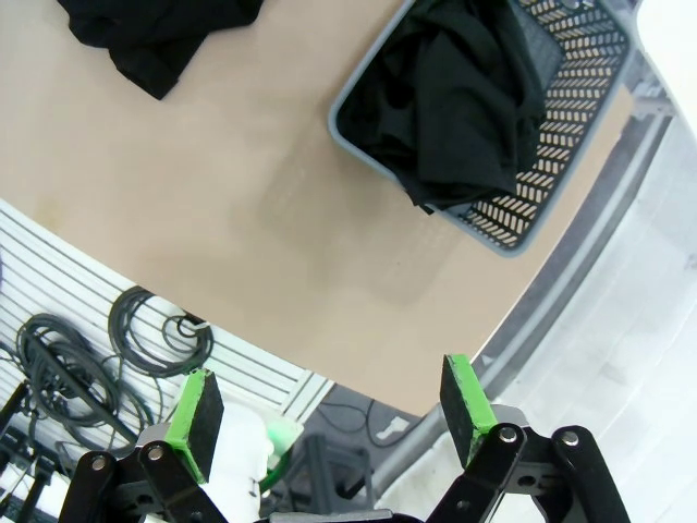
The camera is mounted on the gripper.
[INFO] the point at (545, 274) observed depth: 1588 millimeters
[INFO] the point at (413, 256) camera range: 477 millimeters
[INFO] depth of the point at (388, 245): 468 millimeters
